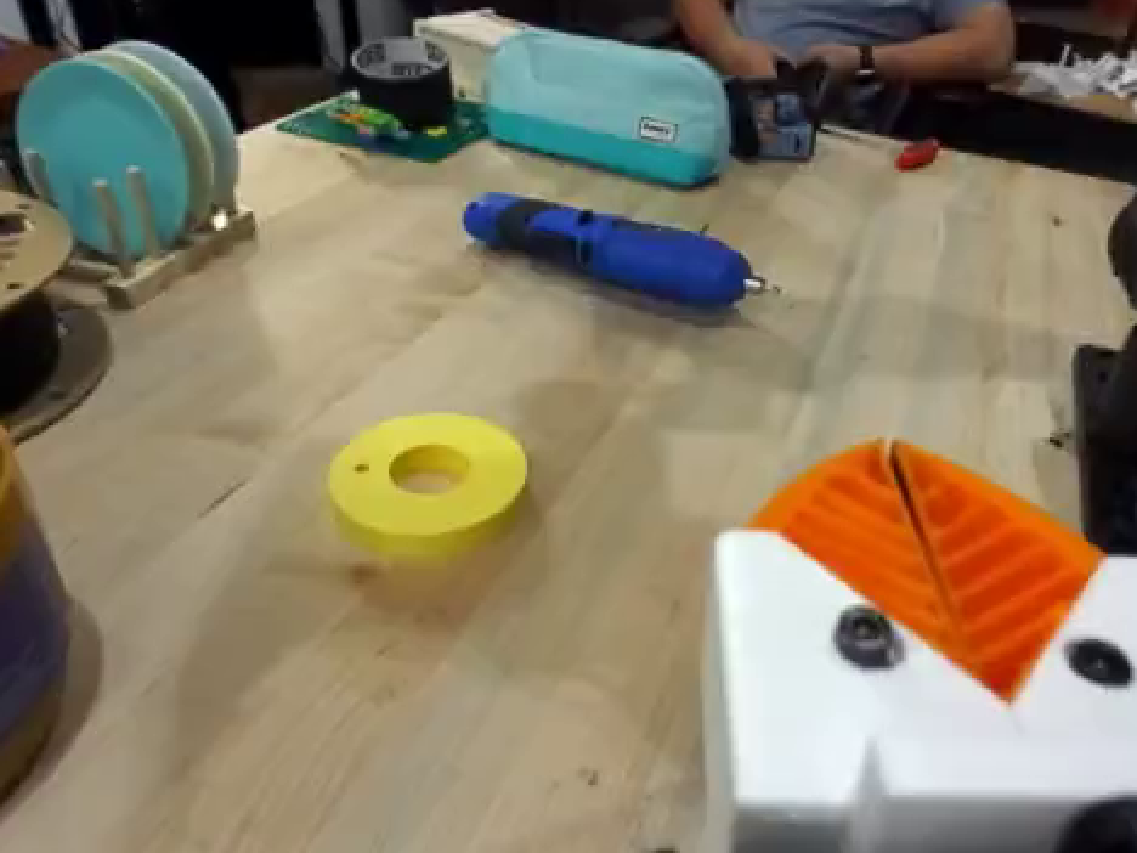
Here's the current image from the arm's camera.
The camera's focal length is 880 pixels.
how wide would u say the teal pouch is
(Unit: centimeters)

10.5 cm.

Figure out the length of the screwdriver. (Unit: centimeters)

21.4 cm.

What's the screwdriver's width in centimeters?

4.5 cm.

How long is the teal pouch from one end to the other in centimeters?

23.0 cm.

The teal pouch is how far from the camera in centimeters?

76.1 cm.

